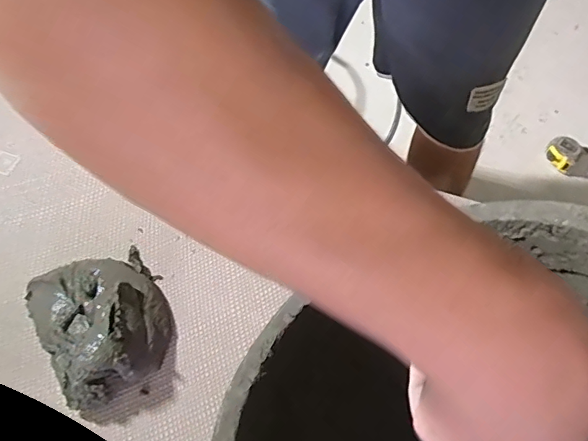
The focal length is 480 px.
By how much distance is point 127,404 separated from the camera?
53.5 cm

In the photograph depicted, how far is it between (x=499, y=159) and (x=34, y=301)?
3.154 feet

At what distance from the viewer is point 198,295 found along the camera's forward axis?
0.60 metres

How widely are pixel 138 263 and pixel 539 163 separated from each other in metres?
0.89

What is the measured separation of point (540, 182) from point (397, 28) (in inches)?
24.48

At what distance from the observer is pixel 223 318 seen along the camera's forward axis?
0.58m

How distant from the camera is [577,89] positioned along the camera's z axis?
1203 mm

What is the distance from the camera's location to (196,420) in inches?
20.74

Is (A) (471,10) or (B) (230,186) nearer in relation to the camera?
(B) (230,186)

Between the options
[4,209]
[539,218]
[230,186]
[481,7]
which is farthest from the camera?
[4,209]

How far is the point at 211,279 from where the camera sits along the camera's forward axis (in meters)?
0.61

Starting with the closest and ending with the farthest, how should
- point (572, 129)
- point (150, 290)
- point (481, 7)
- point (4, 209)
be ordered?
1. point (481, 7)
2. point (150, 290)
3. point (4, 209)
4. point (572, 129)

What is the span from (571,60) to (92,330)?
1.33 metres

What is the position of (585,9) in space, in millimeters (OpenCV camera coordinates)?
(852, -616, 1398)

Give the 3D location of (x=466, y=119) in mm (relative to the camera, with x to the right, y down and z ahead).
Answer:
(243, -143, 675)

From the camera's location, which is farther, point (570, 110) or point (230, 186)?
point (570, 110)

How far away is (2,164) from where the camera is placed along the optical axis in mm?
691

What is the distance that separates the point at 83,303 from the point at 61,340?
0.151 ft

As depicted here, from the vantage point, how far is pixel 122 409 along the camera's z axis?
0.53m

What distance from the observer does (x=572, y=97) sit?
1.19 metres

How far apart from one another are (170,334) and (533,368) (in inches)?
18.44

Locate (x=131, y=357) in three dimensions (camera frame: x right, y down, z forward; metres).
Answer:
(-0.179, 0.151, 0.528)

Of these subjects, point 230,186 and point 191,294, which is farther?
point 191,294
